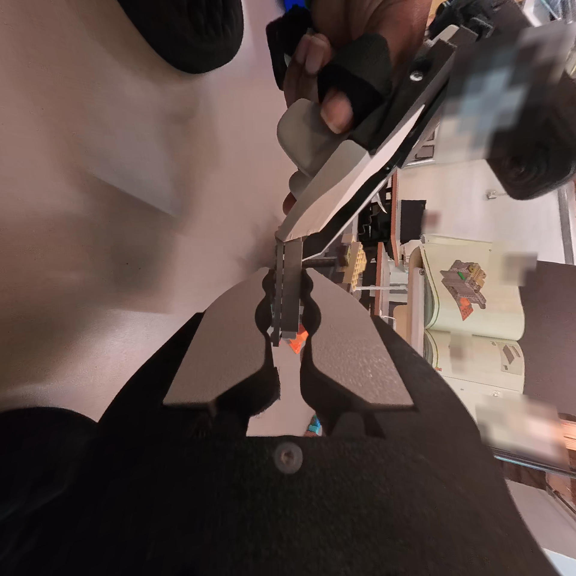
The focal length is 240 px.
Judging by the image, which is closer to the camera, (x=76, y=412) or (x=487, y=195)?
(x=76, y=412)

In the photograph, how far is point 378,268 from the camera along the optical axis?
173.4 centimetres

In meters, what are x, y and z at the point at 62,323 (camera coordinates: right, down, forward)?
(-0.109, 0.017, 0.117)

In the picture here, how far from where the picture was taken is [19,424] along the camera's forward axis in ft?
0.32

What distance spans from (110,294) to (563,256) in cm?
544.6

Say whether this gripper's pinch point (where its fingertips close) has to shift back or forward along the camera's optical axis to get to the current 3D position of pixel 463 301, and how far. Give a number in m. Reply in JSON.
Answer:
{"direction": "forward", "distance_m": 0.300}

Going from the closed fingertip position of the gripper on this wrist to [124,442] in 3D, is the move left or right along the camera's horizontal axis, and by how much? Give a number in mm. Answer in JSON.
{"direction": "left", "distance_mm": 38}

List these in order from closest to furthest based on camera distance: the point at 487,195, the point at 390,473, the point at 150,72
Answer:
the point at 390,473 → the point at 150,72 → the point at 487,195

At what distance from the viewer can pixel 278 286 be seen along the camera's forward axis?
0.417 ft

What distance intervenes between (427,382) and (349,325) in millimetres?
30

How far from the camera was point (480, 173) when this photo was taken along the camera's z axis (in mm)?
4285

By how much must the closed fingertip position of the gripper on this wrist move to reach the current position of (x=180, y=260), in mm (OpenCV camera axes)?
(-79, -11, 32)

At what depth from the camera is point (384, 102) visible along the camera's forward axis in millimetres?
110

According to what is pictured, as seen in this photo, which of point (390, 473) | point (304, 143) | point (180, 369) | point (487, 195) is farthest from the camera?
point (487, 195)

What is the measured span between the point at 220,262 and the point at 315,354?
0.522 feet

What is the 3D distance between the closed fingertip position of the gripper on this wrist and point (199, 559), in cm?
11.9

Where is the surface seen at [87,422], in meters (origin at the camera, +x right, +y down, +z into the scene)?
(-0.100, 0.067, 0.120)

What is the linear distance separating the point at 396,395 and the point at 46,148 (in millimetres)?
174

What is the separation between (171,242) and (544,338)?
648 mm

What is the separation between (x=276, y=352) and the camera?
308mm

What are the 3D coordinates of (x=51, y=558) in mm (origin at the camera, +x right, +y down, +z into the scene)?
(-39, 45, 40)

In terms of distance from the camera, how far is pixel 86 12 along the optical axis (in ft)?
0.40

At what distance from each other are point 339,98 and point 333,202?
1.76 inches

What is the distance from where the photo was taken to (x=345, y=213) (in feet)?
0.56

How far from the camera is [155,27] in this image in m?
0.14

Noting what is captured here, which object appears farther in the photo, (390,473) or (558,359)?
(558,359)
